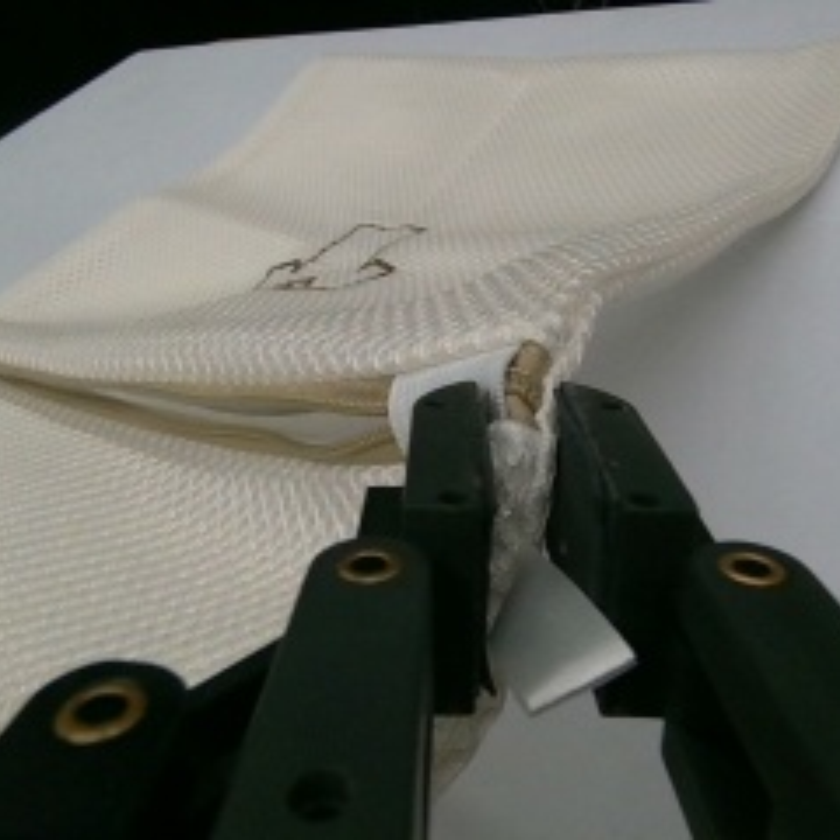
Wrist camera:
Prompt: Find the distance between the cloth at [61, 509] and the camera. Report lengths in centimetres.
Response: About 19 centimetres from the camera.

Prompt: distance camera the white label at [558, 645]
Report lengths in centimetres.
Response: About 8 centimetres from the camera.

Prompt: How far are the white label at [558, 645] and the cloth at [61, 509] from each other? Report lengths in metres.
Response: Approximately 0.16 metres.

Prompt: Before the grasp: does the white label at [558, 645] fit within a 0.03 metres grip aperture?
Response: yes

